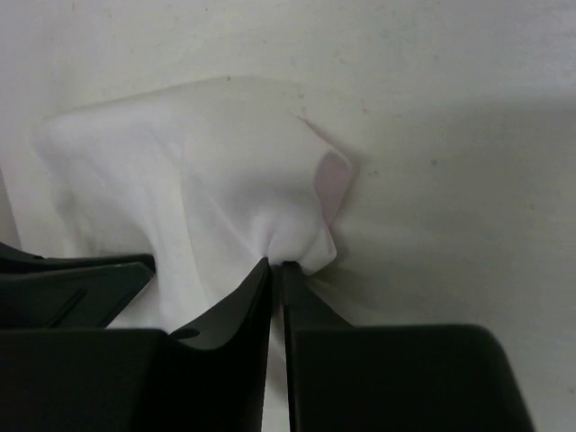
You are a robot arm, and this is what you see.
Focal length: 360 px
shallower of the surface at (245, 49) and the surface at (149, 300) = The surface at (245, 49)
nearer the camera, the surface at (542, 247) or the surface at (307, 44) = The surface at (542, 247)
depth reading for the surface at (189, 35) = 15.9 centimetres
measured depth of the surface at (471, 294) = 10.2 centimetres
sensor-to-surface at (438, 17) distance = 9.1 centimetres
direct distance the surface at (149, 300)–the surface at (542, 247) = 23.1 centimetres
